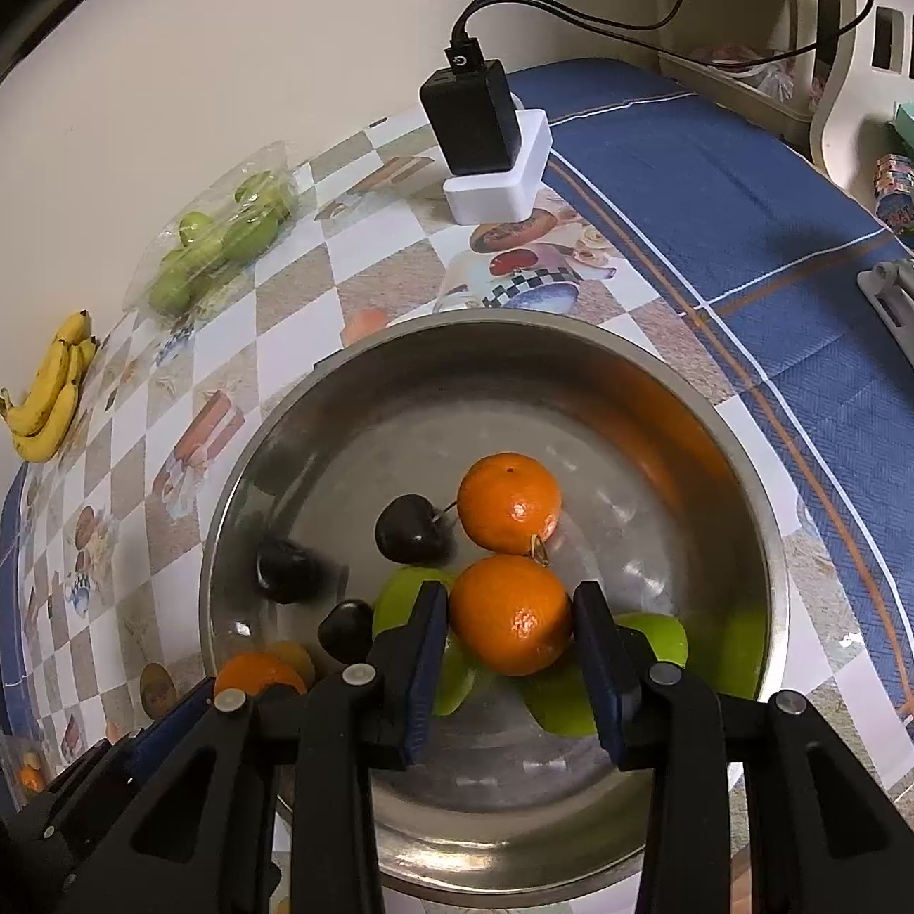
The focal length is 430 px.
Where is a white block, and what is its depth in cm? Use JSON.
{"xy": [497, 198], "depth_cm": 21.2}
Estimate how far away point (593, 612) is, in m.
0.103
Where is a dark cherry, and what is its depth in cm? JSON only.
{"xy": [406, 528], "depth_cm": 16.3}
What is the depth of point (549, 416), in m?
0.178
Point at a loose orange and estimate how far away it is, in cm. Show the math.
Pixel: (507, 503)
Edge pixels: (457, 494), (561, 512)
Apparent size = √((561 − 457)² + (512 − 494)²) = 106 px
True size ≈ 3.7 cm
Depth = focal length × true size ÷ apparent size = 430 × 3.7 ÷ 106 = 15.0 cm
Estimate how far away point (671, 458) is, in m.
0.152
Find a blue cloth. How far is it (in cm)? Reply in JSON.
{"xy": [753, 246], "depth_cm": 18.7}
